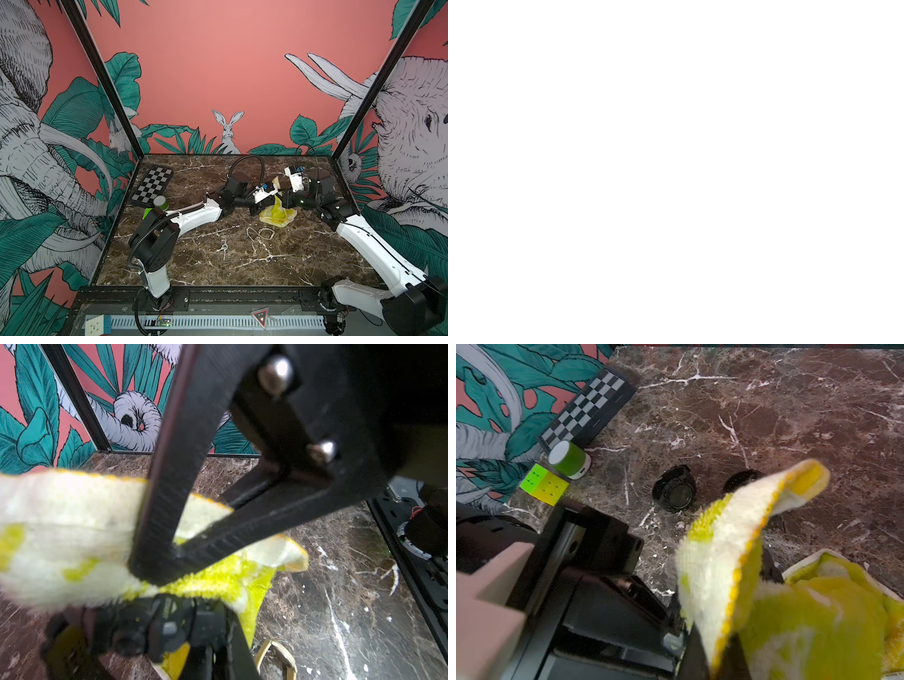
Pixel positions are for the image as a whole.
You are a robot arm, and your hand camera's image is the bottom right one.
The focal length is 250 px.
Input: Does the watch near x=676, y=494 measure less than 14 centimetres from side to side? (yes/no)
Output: yes
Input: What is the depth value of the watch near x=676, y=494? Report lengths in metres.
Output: roughly 0.383 metres
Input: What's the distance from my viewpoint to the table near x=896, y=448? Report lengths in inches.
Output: roughly 12.9 inches
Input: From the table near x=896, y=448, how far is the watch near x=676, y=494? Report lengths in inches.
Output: roughly 12.1 inches
